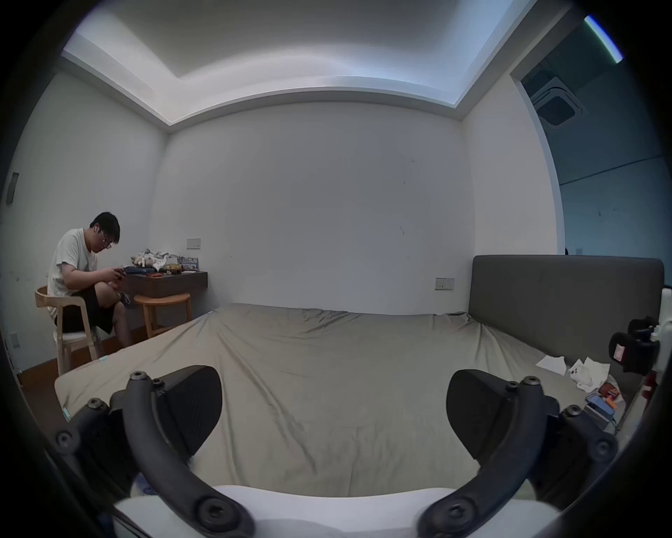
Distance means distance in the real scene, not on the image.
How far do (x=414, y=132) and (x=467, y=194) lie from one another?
0.719m

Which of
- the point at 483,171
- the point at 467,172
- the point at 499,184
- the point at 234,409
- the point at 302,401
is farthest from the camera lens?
the point at 467,172

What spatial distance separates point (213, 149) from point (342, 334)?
2013 millimetres

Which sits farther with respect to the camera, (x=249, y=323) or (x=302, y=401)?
(x=249, y=323)

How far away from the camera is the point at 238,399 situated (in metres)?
0.454

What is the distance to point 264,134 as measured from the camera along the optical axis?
1456 millimetres

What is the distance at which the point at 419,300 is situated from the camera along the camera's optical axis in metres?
1.478

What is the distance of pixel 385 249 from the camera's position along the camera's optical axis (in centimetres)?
147.3

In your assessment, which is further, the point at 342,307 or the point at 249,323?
the point at 342,307

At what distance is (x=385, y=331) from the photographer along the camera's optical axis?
1.112 metres

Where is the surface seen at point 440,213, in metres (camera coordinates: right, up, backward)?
(0.843, 0.464, -1.439)

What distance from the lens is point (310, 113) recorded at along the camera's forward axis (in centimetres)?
143.5

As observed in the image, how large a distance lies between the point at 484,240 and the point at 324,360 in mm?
1483

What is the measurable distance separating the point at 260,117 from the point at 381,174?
4.239 feet

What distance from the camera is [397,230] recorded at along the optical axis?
4.798 ft

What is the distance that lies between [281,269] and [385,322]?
863mm

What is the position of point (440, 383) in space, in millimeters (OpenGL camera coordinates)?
(369, -402, -568)

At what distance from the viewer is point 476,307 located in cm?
129.8

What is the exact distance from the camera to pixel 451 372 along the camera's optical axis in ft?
2.071

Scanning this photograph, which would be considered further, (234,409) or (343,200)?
(343,200)

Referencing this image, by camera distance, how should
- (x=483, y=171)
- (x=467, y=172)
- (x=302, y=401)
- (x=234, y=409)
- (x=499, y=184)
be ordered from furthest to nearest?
(x=467, y=172)
(x=483, y=171)
(x=499, y=184)
(x=302, y=401)
(x=234, y=409)

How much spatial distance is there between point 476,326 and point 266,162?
2071 mm

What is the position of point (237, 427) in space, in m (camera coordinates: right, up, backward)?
(-0.242, -0.385, -0.347)
